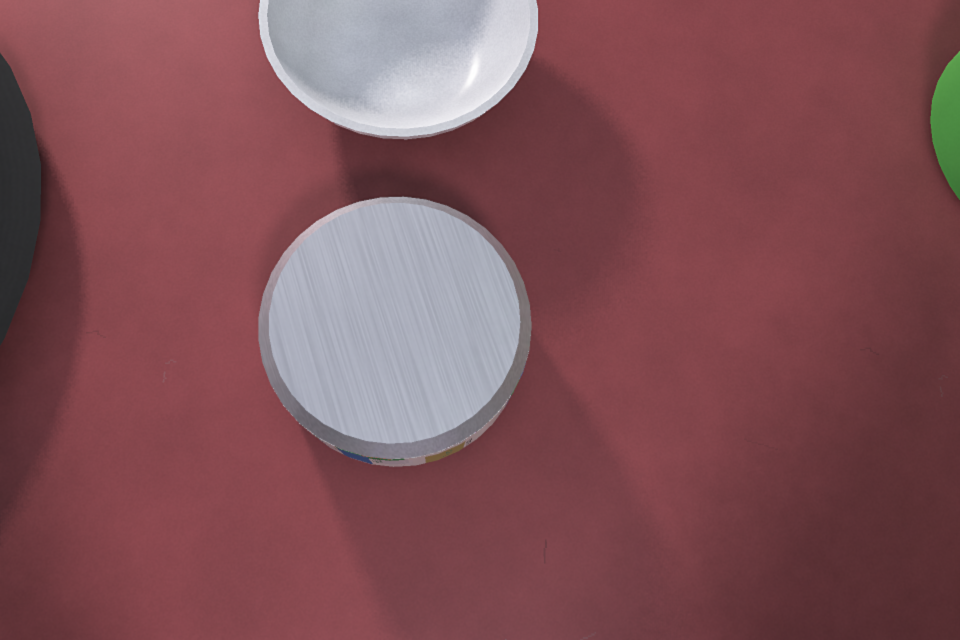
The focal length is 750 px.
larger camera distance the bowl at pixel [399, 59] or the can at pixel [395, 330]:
bowl
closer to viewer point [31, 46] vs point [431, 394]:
point [431, 394]
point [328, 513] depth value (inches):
9.8
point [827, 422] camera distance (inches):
10.5
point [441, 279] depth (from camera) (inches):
9.3
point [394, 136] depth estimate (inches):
10.1
